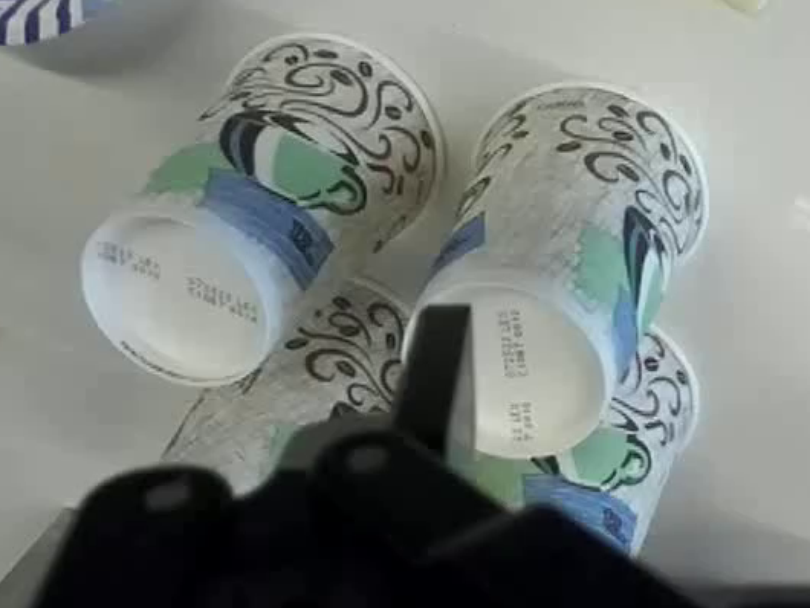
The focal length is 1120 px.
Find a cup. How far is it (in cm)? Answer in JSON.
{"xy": [300, 179], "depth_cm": 34.0}
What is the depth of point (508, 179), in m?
0.343
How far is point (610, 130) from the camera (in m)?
0.366
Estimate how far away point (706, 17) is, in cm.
37.2
